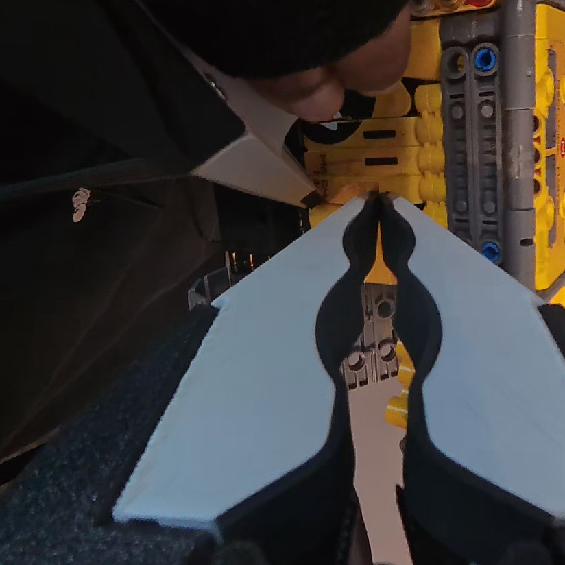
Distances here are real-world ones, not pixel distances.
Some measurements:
**The spot at pixel (99, 221) to the spot at pixel (94, 510), how far?**
I'd say 21.1 cm.

**More than 5 cm between the camera and the spot at pixel (94, 510)? True or false?**
True.

**Which of the spot at pixel (86, 357) and the spot at pixel (557, 427) is at the greater distance from the camera?**
The spot at pixel (86, 357), it's more distant.

**What depth does the camera see the spot at pixel (99, 221) at?**
Approximately 26.7 cm.

**Tell me the distance between the spot at pixel (86, 357) and the spot at pixel (557, 427).**
About 29.6 cm.

